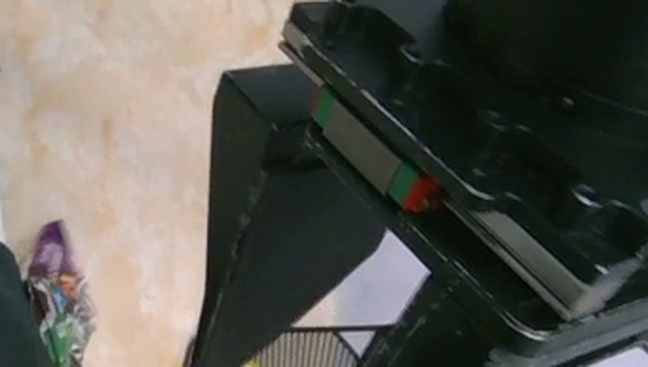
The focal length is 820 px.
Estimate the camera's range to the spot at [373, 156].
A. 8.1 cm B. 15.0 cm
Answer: B. 15.0 cm
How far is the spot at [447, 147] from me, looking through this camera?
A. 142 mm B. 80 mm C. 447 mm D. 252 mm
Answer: A. 142 mm
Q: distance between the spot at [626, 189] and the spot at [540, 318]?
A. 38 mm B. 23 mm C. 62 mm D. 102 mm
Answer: B. 23 mm
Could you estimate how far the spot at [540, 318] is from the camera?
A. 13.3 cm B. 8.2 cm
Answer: A. 13.3 cm
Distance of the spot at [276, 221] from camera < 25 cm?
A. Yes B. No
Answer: A. Yes
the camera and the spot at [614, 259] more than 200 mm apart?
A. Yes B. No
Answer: B. No
